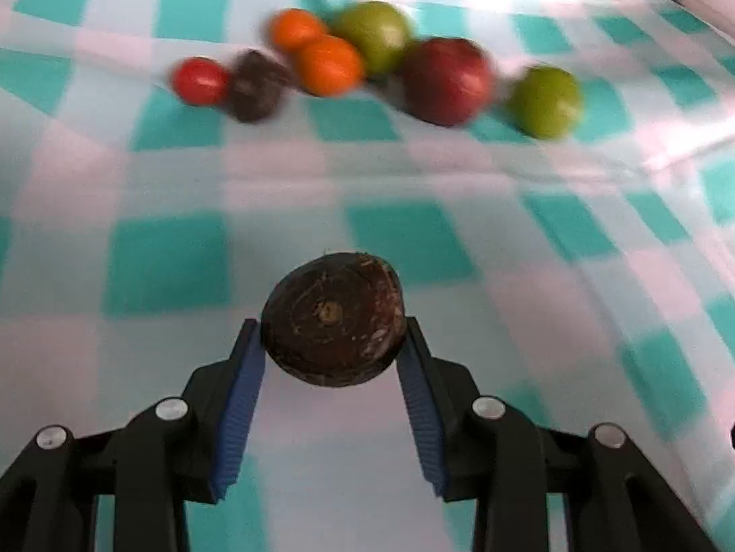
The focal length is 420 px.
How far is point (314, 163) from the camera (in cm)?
23.7
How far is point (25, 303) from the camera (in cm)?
14.4
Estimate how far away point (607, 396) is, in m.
0.148
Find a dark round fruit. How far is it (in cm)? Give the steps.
Position in the image: (332, 328)
Edges: (261, 331), (404, 310)
Size in the image = √((404 - 261)² + (331 - 310)²) = 145 px
Real size ≈ 4.2 cm
Depth = focal length · real size / size in the image = 420 · 4.2 / 145 = 12.2 cm
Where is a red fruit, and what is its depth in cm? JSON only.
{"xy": [448, 78], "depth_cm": 25.6}
